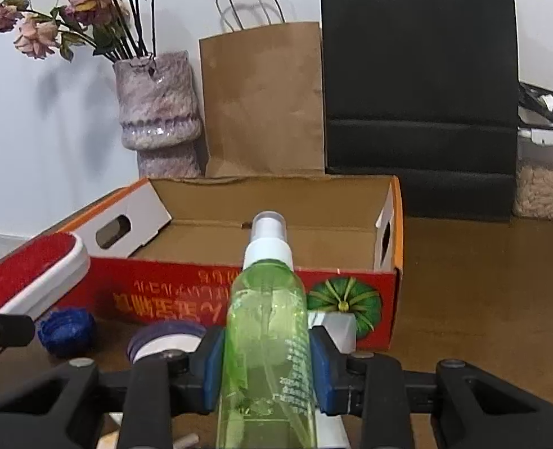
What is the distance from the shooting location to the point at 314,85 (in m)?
0.566

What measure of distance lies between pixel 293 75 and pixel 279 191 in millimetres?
182

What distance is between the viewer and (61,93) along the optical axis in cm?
78.5

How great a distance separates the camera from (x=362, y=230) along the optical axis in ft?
1.655

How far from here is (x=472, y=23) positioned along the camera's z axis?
42.8 centimetres

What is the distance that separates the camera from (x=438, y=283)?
383 millimetres

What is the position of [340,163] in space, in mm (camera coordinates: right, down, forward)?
(85, -81, 550)

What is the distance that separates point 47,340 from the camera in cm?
30.5

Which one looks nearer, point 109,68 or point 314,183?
point 314,183

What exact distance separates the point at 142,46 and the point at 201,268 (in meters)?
0.416

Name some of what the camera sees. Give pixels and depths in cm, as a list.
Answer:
- brown paper bag [262,100]: 59.4 cm
- green spray bottle [269,336]: 12.3 cm
- blue cap [65,327]: 32.5 cm
- black paper bag [422,73]: 47.4 cm

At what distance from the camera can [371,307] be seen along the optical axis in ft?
0.940

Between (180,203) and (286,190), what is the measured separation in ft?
0.487

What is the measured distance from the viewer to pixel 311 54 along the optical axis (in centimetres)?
55.7

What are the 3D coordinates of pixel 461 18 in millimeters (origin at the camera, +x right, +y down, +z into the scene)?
(226, -253, 431)

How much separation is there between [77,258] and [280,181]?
304 millimetres

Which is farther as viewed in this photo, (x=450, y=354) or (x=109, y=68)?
(x=109, y=68)

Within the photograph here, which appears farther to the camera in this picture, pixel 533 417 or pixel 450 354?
pixel 450 354
